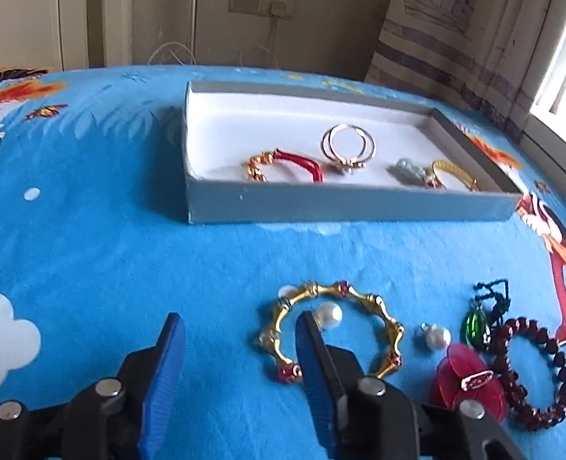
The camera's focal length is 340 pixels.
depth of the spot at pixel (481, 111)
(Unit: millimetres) Its depth is about 555 mm.
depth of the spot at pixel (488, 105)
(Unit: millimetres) Its depth is about 530 mm.
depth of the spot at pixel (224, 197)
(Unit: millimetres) Its depth is about 191 mm.
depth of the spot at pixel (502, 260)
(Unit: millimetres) Its depth is about 237 mm.
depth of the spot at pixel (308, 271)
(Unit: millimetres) Its depth is about 193 mm.
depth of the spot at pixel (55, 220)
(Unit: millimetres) Its depth is about 183 mm.
